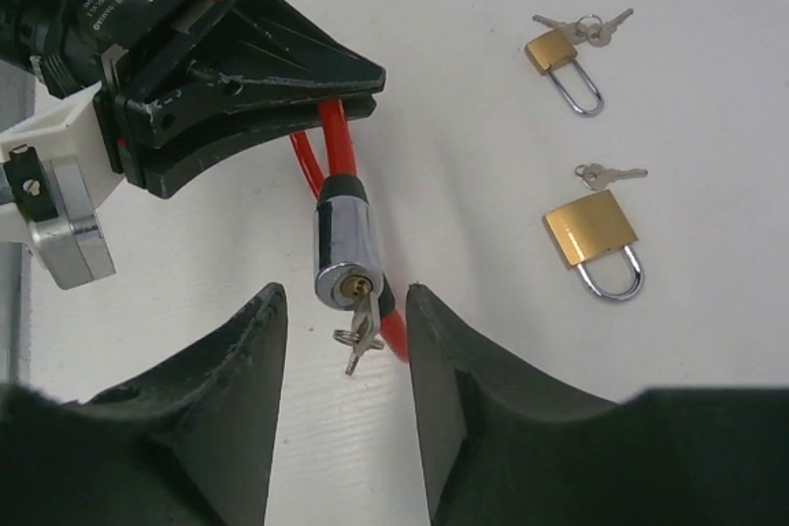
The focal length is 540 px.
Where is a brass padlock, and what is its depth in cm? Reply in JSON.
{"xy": [589, 229], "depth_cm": 34.8}
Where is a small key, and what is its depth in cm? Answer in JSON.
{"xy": [595, 176], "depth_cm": 37.3}
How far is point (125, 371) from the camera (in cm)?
37.7
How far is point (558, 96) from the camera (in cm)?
39.8
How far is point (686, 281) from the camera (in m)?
0.34
